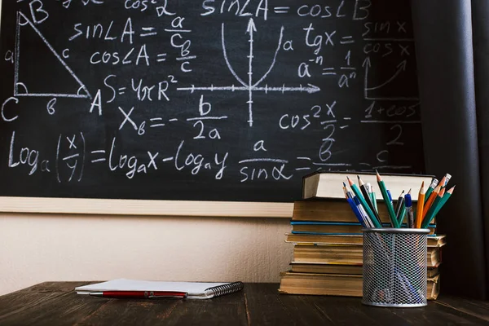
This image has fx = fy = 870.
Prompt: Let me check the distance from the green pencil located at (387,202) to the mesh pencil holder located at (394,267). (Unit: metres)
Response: 0.087 metres.

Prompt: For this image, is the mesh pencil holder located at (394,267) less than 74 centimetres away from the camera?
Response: Nope.

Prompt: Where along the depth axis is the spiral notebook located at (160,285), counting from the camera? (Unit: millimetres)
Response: 1227 millimetres.

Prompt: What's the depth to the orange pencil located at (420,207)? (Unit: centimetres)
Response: 115.0 centimetres.

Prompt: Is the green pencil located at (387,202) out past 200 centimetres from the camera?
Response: Nope.

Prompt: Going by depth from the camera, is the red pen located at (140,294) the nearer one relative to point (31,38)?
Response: Yep.

